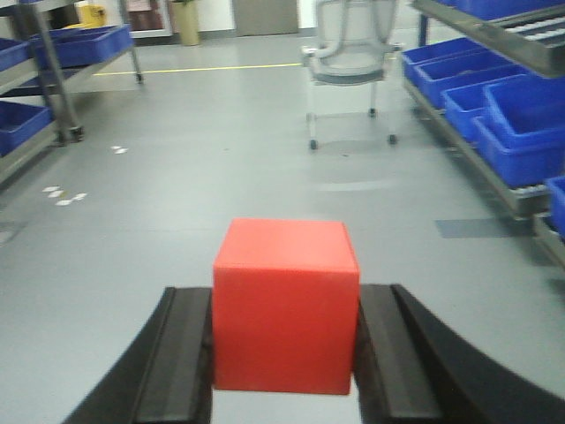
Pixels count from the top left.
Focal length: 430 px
The estimated width of the red block at (285, 295) is 35 millimeters.
From where the picture was taken, the red block at (285, 295) is about 105 millimeters away.
